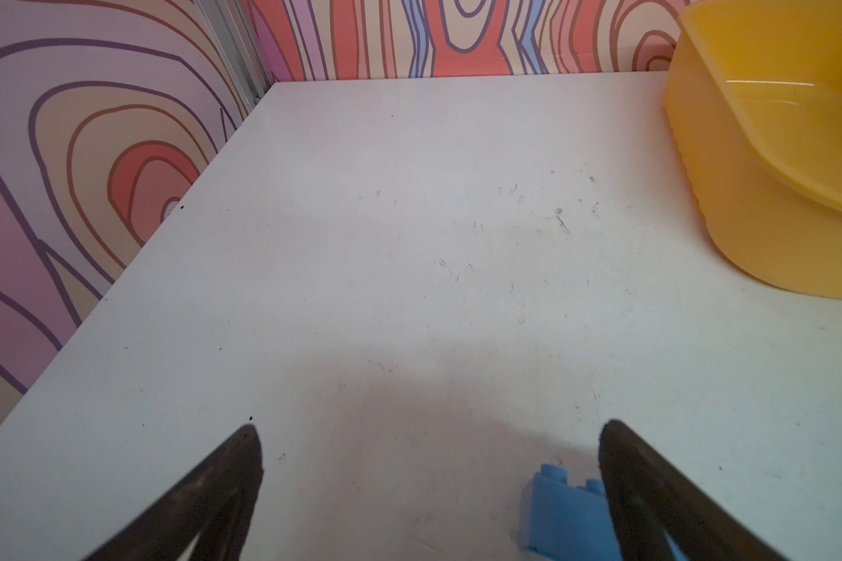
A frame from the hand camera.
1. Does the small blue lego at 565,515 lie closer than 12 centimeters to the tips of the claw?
Yes.
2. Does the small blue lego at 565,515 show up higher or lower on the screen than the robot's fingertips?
Lower.
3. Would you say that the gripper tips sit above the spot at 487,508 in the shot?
Yes.
